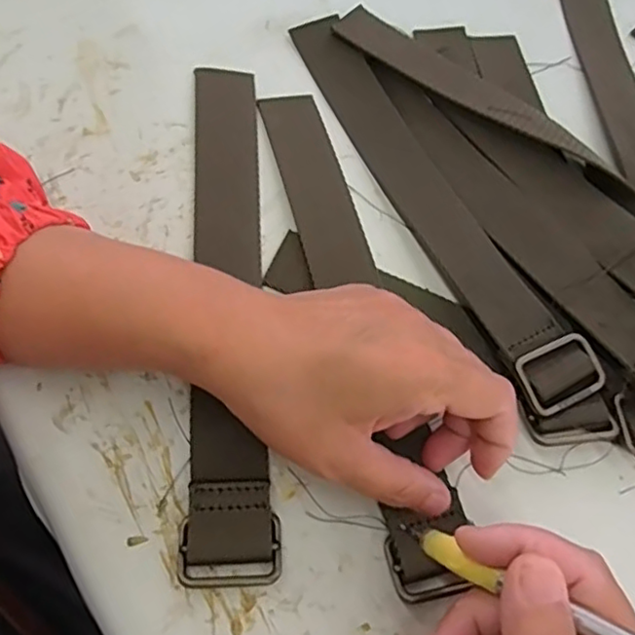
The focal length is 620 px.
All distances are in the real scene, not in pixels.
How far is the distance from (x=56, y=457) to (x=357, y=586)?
5.71 inches

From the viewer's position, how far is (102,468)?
28.0 cm

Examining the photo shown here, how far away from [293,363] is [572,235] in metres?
0.18

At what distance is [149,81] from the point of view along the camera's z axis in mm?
349

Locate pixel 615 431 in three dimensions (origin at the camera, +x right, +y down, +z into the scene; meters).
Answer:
(0.142, 0.054, 0.298)

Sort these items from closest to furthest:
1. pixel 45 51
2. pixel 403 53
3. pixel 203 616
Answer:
pixel 203 616
pixel 45 51
pixel 403 53

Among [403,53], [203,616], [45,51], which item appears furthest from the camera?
[403,53]

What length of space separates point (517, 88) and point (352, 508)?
0.27 m

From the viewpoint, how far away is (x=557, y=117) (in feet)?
1.24

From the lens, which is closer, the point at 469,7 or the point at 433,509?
the point at 433,509

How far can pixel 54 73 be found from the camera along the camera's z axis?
0.34 meters

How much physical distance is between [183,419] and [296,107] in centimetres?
19.3

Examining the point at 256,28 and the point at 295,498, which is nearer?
the point at 295,498

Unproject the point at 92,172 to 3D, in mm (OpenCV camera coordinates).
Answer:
(-123, -79, 332)

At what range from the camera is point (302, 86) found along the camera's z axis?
368mm

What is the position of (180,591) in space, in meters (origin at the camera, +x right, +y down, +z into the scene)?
(-0.057, 0.114, 0.266)

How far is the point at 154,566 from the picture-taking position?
0.883ft

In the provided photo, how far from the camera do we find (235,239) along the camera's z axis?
1.069 ft

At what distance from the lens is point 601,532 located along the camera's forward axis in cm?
29.6

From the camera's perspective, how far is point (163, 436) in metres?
0.29

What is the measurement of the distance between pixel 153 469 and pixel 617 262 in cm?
25.6

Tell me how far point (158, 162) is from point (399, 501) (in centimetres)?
21.4
